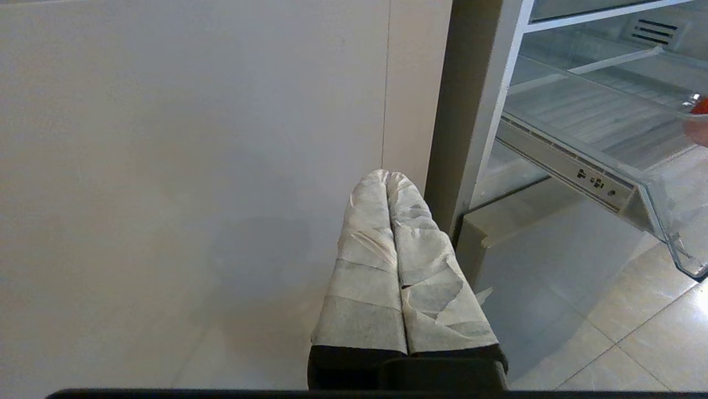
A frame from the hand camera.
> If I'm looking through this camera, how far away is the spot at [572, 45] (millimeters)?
I'd say 724 millimeters.
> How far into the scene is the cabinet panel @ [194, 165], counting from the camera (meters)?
Close to 0.264 meters.
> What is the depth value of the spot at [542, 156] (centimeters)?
Approximately 44.5 centimeters.
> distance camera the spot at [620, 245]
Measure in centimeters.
The camera is 76.8 centimeters from the spot at [620, 245].
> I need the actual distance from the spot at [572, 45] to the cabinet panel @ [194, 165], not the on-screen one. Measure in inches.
30.5 inches or so.
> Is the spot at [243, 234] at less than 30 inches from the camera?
Yes
